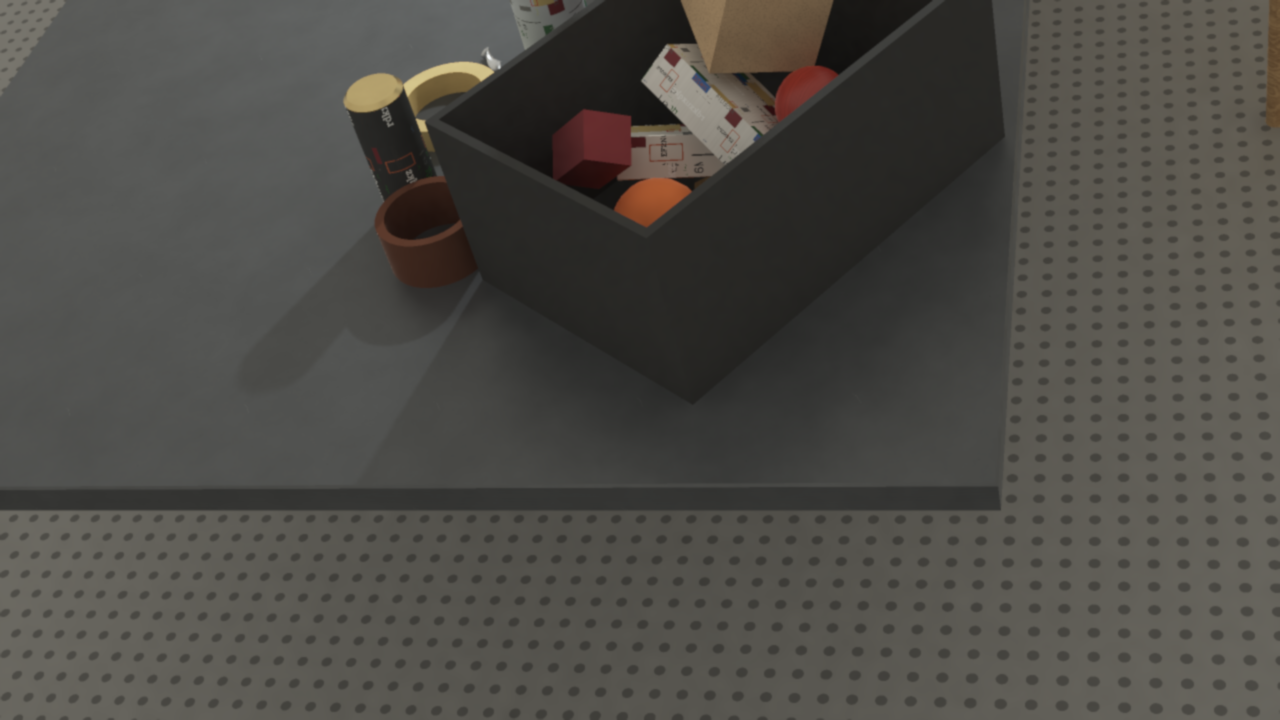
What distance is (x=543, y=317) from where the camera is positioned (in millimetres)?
1491

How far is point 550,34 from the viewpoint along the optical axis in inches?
58.22

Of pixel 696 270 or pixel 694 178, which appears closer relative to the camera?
pixel 696 270

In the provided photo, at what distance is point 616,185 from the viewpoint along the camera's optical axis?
5.221 feet

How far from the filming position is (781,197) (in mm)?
1352

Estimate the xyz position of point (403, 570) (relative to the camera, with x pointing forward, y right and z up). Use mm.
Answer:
(2239, -294, -261)

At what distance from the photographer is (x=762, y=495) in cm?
131.5

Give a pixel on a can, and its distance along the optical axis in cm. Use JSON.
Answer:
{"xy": [388, 132], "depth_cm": 154.5}

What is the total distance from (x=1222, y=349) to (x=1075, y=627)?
456 millimetres

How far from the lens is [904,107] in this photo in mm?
1413

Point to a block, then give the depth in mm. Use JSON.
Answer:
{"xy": [592, 149], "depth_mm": 1440}

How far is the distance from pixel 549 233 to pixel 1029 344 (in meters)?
1.07

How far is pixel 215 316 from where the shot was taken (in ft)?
5.20

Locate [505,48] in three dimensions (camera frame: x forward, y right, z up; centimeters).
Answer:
(179.3, -13.4, 31.0)

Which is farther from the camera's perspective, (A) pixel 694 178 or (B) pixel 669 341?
(A) pixel 694 178

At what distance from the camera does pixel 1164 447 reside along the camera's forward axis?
6.953 feet

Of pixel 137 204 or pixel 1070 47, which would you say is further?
pixel 1070 47

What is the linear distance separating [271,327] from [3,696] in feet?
3.07

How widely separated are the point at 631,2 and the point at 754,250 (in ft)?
0.95
